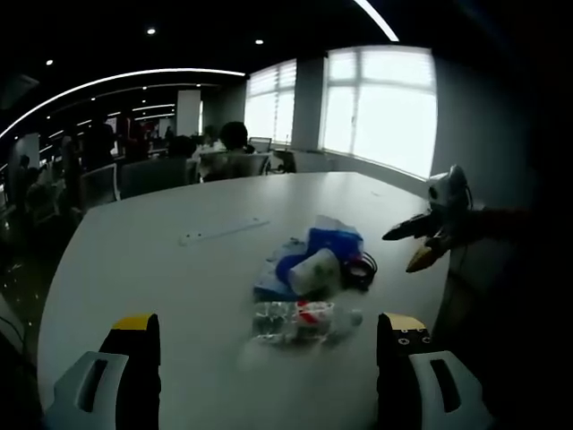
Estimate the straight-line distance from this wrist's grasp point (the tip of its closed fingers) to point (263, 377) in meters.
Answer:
0.17

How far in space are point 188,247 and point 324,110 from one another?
9.483ft

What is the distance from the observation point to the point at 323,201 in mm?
741

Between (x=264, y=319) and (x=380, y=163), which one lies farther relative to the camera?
(x=380, y=163)

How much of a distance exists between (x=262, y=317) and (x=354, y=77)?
2.95 metres

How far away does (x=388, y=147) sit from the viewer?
1939mm

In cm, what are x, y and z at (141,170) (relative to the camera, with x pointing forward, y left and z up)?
(95.8, 90.1, 36.0)

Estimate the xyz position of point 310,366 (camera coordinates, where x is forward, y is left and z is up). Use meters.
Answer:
(0.214, -0.041, -0.198)

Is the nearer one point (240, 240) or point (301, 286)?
point (301, 286)

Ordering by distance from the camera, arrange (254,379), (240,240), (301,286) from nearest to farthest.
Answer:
(254,379)
(301,286)
(240,240)

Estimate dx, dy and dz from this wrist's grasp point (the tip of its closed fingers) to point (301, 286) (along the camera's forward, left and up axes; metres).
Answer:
(0.198, -0.038, -0.055)

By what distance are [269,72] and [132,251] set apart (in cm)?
429.2

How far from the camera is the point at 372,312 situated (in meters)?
0.29

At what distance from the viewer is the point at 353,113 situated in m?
2.17

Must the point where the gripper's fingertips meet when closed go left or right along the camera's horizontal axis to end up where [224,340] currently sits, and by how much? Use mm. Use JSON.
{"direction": "left", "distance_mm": 84}

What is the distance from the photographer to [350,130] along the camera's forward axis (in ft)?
7.55

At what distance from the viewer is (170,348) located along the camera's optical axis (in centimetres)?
21.5

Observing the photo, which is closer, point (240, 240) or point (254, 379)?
point (254, 379)

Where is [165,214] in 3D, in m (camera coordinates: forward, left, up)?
(0.604, 0.421, 0.043)

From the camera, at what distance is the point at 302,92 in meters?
2.64

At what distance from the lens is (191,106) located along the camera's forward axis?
425.5cm

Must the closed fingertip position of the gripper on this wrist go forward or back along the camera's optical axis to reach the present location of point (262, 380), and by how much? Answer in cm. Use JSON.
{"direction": "forward", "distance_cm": 7.0}

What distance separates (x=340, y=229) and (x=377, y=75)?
8.339 feet

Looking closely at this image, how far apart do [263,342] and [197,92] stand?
6.14m

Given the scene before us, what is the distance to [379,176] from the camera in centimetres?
210.6

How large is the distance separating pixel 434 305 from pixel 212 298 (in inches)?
18.04

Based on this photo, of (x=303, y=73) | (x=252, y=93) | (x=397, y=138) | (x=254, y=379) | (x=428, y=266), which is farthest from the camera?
(x=252, y=93)
